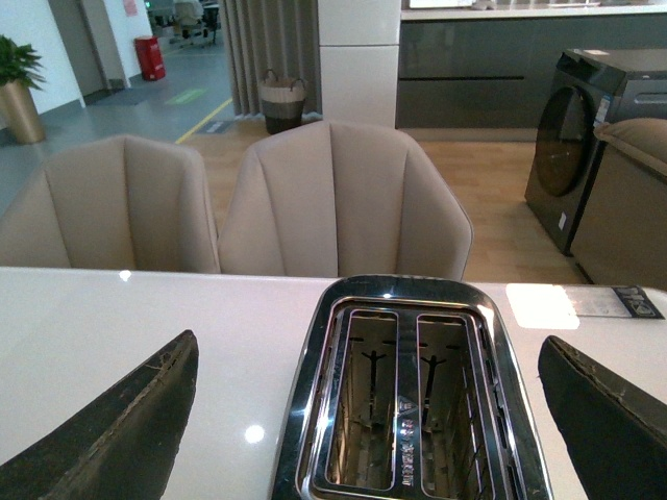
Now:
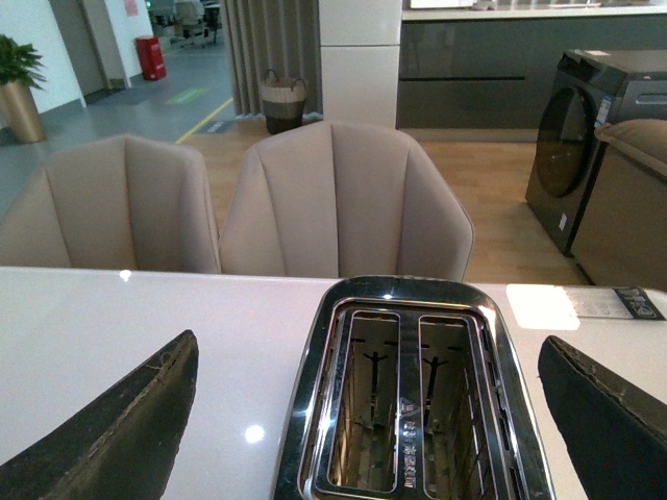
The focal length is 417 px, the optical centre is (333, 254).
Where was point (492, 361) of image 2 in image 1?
[490, 360]
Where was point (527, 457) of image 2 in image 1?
[525, 455]
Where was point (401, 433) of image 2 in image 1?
[399, 432]
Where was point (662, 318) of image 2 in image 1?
[660, 316]
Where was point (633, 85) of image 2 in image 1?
[632, 85]
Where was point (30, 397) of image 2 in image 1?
[30, 397]
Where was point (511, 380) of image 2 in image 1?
[509, 379]
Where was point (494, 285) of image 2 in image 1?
[493, 285]
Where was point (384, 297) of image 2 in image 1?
[382, 296]
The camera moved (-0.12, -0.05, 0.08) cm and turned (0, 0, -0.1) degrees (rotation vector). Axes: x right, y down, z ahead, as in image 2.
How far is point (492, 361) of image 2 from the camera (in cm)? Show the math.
Match in image 1: (490, 360)
Lens distortion: small
With the camera's turn undone = (490, 360) rotated by (0, 0, 0.1) degrees = (490, 360)
Disparity in x = 490 − 492 = -2 px, too small to triangulate
Depth ≈ 29.4 cm
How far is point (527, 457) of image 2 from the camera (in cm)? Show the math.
Match in image 1: (525, 455)
Lens distortion: small
With the camera's turn undone = (525, 455) rotated by (0, 0, 0.1) degrees = (525, 455)
Disparity in x = 525 − 527 = -2 px, too small to triangulate
Depth ≈ 23.0 cm
